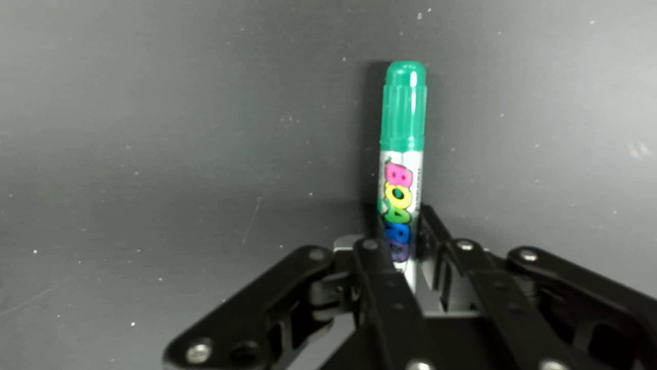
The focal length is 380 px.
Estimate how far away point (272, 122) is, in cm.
16.1
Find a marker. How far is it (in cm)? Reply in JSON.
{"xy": [404, 89], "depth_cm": 14.6}
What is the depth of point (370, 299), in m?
0.09
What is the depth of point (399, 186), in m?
0.15
